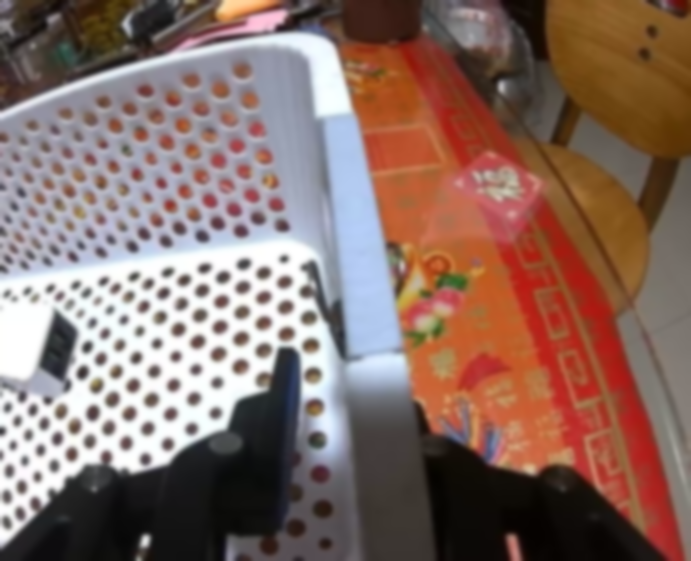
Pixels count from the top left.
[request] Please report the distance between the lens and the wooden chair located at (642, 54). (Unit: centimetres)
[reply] Looks like 53.7 cm.
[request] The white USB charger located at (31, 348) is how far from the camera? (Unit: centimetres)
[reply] 17.4 cm.
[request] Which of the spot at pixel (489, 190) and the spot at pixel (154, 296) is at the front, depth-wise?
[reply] The spot at pixel (154, 296) is nearer the lens.
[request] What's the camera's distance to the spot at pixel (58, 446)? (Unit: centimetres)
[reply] 17.4 cm or so.
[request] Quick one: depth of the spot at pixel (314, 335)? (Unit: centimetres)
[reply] Its depth is about 20.6 cm.
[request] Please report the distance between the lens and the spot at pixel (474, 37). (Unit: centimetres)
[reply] Close to 60.1 cm.
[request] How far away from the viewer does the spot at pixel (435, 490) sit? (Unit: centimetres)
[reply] Maybe 7.3 cm.
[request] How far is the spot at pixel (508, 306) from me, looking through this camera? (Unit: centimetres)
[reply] I'd estimate 21.8 cm.
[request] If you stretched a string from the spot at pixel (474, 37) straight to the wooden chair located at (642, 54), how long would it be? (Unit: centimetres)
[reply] Close to 32.3 cm.
